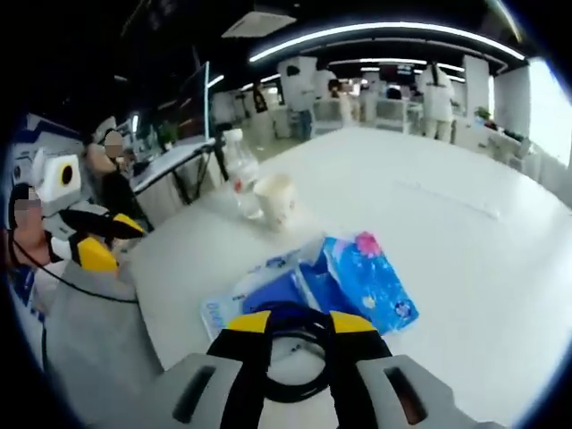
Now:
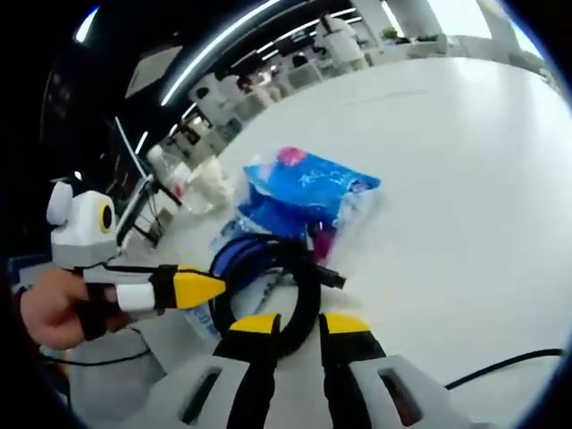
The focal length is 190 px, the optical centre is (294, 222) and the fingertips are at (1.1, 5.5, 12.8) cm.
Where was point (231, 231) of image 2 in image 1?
[278, 268]
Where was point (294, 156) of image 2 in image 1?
[370, 248]
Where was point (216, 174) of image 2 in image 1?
[286, 201]
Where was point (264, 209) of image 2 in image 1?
[322, 282]
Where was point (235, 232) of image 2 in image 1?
[283, 276]
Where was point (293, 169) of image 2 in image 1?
[362, 258]
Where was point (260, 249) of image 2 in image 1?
[304, 316]
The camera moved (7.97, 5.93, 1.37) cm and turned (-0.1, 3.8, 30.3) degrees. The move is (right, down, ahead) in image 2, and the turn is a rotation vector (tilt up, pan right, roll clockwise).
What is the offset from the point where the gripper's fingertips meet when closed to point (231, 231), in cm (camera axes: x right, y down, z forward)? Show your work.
In image 1: (278, 268)
Lens distortion: small
Without the rotation = (278, 268) rotated by (0.1, -3.8, -30.3) degrees = (291, 273)
Parallax in x = 291 - 231 = 60 px
Pixels from centre = 291 - 294 = -3 px
Depth = (focal length * move right - pixels from centre * move ahead) / parallax = (190 * 7.97 - (-3) * 1.37) / 60 = (1514.3 - (-4.11)) / 60 = 1518.41 / 60 = 25.3 cm
Right of the camera: about -8.7 cm
Down from the camera: about 1.1 cm
From the fingertips = (right, down, depth) - fingertips = (-8.7, 1.1, 25.3) - (1.1, 5.5, 12.8) = (-9.8, -4.4, 12.5) cm
Between the fingers? no
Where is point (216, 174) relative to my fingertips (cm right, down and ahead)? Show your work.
In image 1: (286, 201)
Lens distortion: too large to triangulate
Depth: about 28.5 cm
Right of the camera: about -12.8 cm
Down from the camera: about -7.9 cm
From the fingertips = (right, down, depth) - fingertips = (-12.8, -7.9, 28.5) - (1.1, 5.5, 12.8) = (-13.9, -13.4, 15.7) cm
Between the fingers? no
